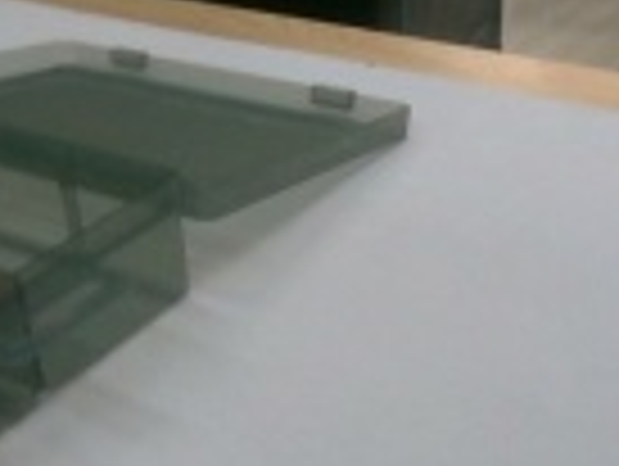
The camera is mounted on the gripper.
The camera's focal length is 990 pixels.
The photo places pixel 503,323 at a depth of 0.287 metres.
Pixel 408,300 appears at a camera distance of 0.303 metres.
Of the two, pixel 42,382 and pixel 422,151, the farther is pixel 422,151.
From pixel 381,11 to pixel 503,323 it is 1.514 metres.
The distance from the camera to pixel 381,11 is 1.742 metres.
